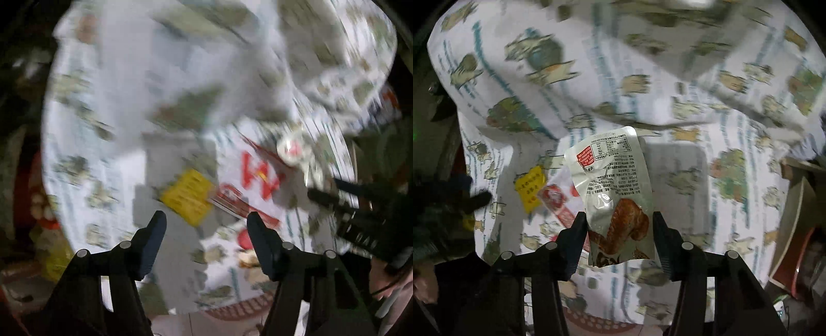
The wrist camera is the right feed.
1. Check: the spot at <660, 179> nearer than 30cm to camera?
Yes
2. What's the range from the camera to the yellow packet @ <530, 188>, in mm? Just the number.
228
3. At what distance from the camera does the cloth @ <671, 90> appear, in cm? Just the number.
18.4
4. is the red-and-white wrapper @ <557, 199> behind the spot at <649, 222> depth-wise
Yes
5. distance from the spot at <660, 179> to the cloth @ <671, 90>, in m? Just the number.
0.122
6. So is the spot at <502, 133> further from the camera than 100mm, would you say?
Yes
